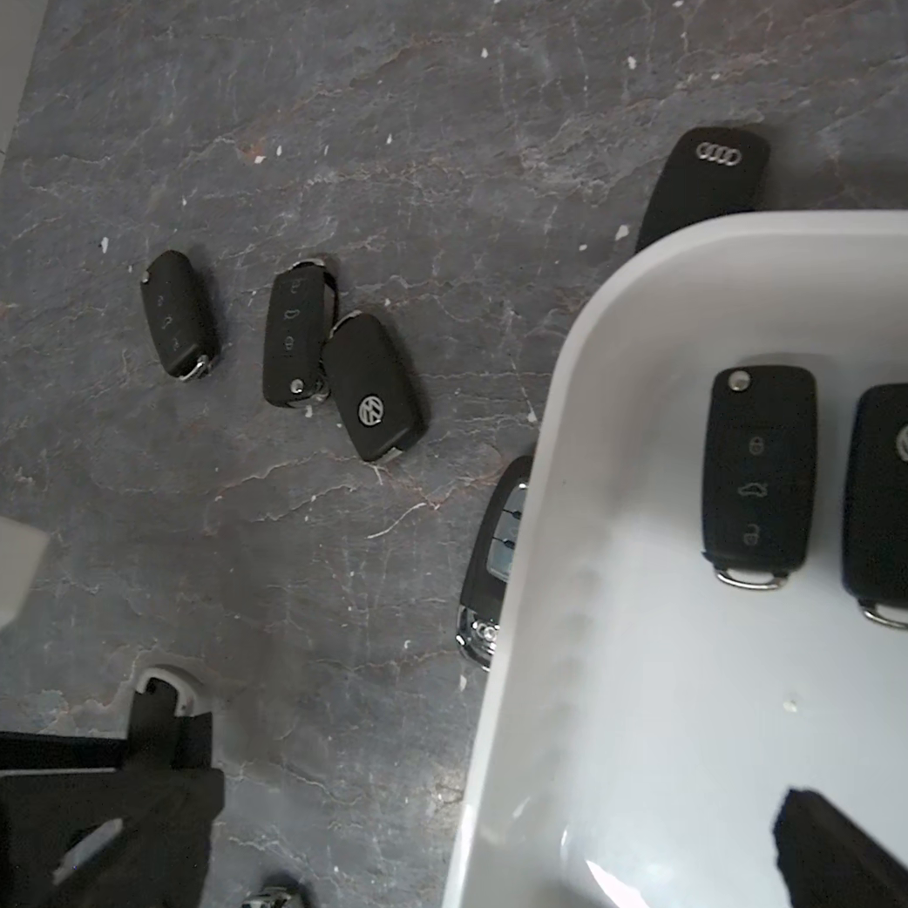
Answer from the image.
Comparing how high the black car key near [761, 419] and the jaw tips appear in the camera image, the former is higher.
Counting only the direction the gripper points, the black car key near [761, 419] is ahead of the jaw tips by 11.8 cm.
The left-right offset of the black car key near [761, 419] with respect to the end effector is 8.4 cm to the right.
